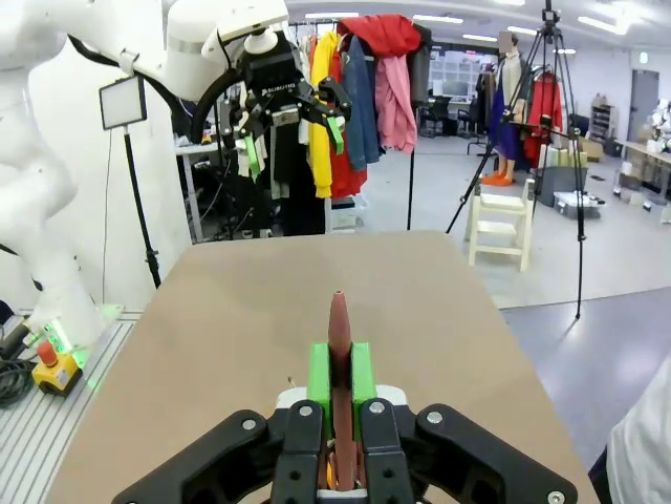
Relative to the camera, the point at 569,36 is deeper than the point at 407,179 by 0.84 metres.
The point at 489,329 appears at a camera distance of 0.54 metres.
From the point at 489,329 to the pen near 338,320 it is 0.45 metres.
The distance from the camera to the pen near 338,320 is 0.16 metres.
